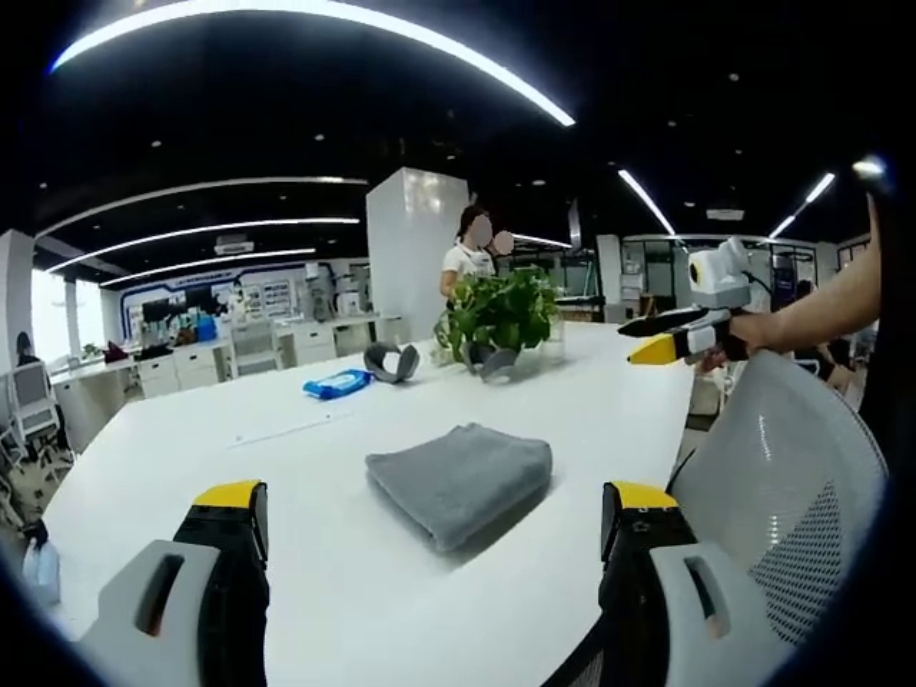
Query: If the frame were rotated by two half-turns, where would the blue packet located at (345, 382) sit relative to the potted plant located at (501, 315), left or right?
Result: left
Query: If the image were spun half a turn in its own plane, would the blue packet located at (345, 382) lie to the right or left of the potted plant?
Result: right
